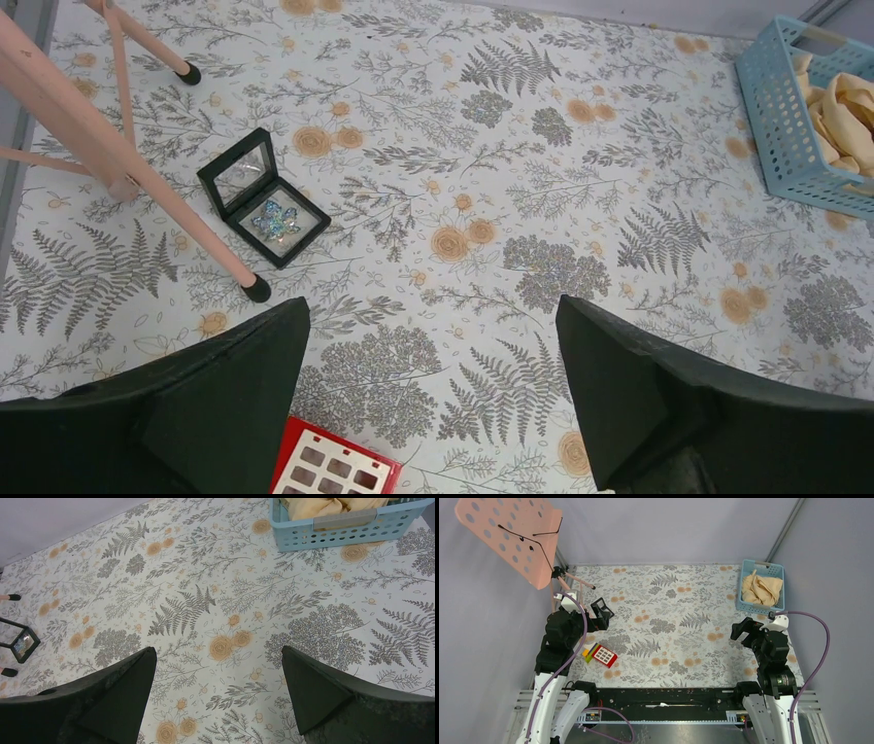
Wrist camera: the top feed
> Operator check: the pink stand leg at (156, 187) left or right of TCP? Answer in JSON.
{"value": "left"}
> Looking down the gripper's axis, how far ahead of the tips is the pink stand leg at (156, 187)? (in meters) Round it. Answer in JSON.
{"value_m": 0.12}
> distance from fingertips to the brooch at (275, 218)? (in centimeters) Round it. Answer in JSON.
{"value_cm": 31}
